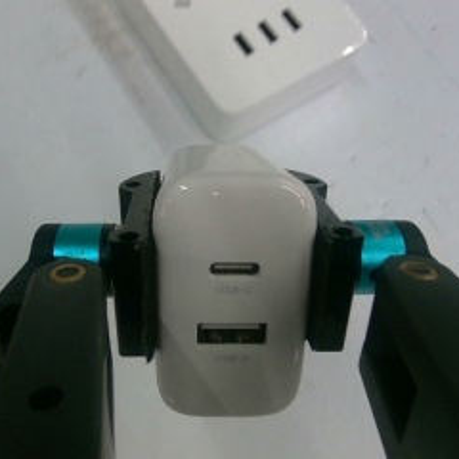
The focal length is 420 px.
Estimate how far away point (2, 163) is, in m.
0.205
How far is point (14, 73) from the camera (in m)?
0.218
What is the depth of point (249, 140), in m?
0.215
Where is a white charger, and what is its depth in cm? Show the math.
Location: (234, 218)
Endpoints: (159, 281), (308, 281)
Apparent span = 308 - 159 = 149 px
Real span: about 3.2 cm
Distance = focal length * real span / apparent span = 420 * 3.2 / 149 = 9.0 cm
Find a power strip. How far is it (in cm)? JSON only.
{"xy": [251, 54], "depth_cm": 19.3}
